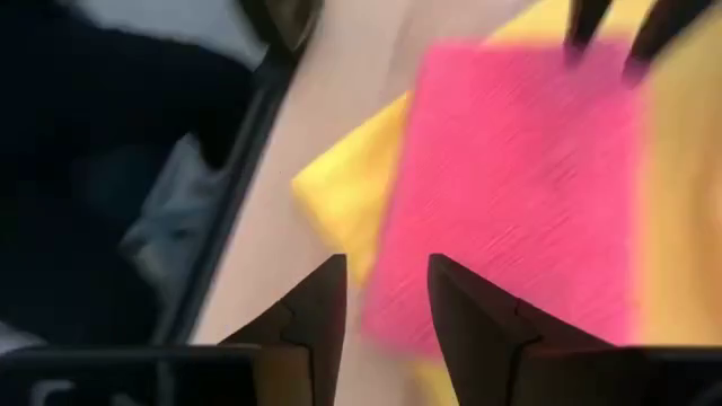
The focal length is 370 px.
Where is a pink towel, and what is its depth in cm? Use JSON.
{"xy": [517, 94], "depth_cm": 17.4}
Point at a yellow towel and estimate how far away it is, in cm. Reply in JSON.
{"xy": [342, 186], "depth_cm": 18.1}
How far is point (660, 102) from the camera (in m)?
0.17
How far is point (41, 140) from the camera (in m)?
0.23
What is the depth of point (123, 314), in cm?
18.1
